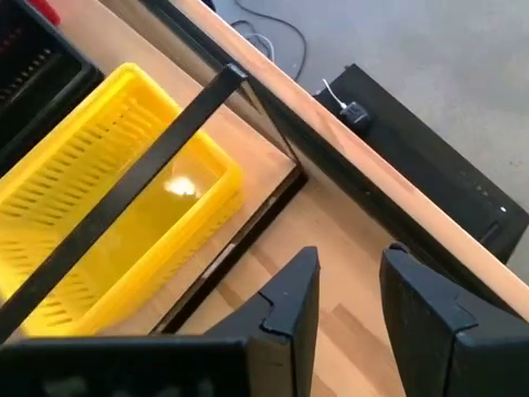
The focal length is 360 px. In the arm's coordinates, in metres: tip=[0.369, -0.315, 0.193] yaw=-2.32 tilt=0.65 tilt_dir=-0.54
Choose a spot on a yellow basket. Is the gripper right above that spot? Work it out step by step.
Yellow basket: at (20, 220)
Where the gripper would land: (368, 285)
Error right in the picture ≈ -0.238 m
Error up in the picture ≈ 0.040 m
Picture right, in the arm's axes = (cos(yaw), sin(yaw)) = (cos(-2.32), sin(-2.32)) = (-0.681, -0.732)
Picture up, in the arm's axes = (-sin(yaw), cos(yaw)) = (0.732, -0.681)
Move = error right × picture right + error up × picture up = -0.238 × (-0.681, -0.732) + 0.040 × (0.732, -0.681) = (0.191, 0.147) m
Target = tip + move = (0.369, -0.315) + (0.191, 0.147) = (0.560, -0.168) m
Length of the move = √(0.191² + 0.147²) = 0.241 m
Lined up (within 0.02 m)? 0.241 ≥ 0.02, so no
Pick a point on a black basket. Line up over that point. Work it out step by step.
Black basket: at (28, 77)
Where the gripper would land: (368, 285)
Error right in the picture ≈ -0.296 m
Error up in the picture ≈ 0.177 m
Picture right, in the arm's axes = (cos(yaw), sin(yaw)) = (cos(-2.32), sin(-2.32)) = (-0.681, -0.732)
Picture up, in the arm's axes = (-sin(yaw), cos(yaw)) = (0.732, -0.681)
Move = error right × picture right + error up × picture up = -0.296 × (-0.681, -0.732) + 0.177 × (0.732, -0.681) = (0.331, 0.096) m
Target = tip + move = (0.369, -0.315) + (0.331, 0.096) = (0.700, -0.219) m
Length of the move = √(0.331² + 0.096²) = 0.345 m
Lined up to begin with (within 0.02 m)? 0.345 ≥ 0.02, so no
